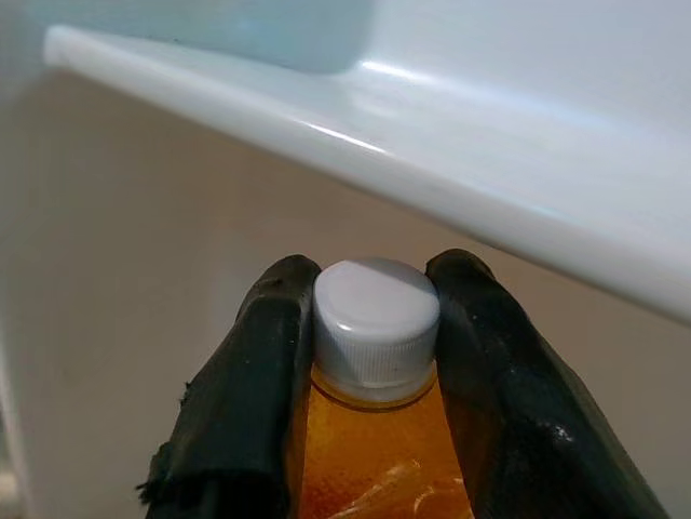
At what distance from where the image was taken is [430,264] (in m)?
0.091

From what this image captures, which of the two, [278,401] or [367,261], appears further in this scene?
[367,261]

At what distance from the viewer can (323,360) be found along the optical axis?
0.081m

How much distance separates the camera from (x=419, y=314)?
0.261 ft

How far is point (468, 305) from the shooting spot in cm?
7.1

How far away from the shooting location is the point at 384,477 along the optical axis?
9.1cm

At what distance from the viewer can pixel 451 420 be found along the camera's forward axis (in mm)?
79

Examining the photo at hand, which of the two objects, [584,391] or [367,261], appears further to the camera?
[367,261]

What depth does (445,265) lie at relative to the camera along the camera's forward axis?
0.282 ft

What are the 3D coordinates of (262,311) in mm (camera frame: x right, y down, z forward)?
(-13, 9, 71)

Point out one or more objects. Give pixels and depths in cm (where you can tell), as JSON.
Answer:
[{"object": "orange juice bottle", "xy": [374, 458], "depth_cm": 8.9}, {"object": "door shelf", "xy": [432, 140]}]

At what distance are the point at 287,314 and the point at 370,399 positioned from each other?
2.5 centimetres

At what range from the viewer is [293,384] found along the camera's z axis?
0.061m

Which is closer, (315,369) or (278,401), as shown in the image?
(278,401)

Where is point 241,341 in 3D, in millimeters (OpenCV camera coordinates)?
(-15, 13, 66)

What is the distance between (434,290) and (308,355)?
2.8 centimetres

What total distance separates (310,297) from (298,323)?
0.012 m
